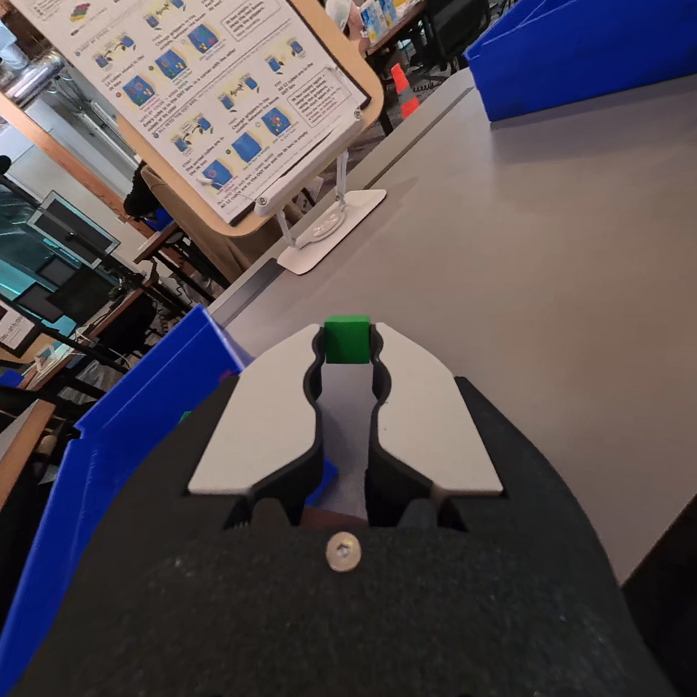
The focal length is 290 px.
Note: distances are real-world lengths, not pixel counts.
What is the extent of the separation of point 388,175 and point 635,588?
0.641m

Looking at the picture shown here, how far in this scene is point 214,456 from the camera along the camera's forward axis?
6.9 centimetres

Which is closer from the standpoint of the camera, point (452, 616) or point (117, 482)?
point (452, 616)

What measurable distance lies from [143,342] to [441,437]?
3102 millimetres

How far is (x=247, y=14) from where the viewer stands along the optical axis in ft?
1.344

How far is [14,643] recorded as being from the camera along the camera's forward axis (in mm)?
179

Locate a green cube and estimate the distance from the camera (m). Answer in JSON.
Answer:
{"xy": [346, 341], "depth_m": 0.136}

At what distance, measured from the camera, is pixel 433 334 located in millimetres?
276

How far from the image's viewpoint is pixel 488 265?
291 mm

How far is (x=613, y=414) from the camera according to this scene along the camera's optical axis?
16.8cm

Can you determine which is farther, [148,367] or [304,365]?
[148,367]

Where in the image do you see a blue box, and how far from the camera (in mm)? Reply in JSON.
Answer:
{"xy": [124, 422], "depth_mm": 386}

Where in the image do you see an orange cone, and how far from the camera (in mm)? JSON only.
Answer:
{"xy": [403, 90], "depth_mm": 1611}

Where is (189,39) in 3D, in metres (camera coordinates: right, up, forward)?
(-0.218, 0.424, 0.401)

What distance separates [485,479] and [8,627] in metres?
0.308

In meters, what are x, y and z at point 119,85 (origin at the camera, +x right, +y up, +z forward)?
(-0.305, 0.351, 0.391)

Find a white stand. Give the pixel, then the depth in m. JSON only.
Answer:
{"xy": [331, 230], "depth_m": 0.549}

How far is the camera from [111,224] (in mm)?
4121

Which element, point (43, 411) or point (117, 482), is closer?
point (117, 482)

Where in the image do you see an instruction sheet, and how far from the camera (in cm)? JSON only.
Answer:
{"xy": [211, 94], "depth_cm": 40.5}

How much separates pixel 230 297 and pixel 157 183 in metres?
1.158

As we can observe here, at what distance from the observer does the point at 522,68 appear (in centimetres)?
38.8
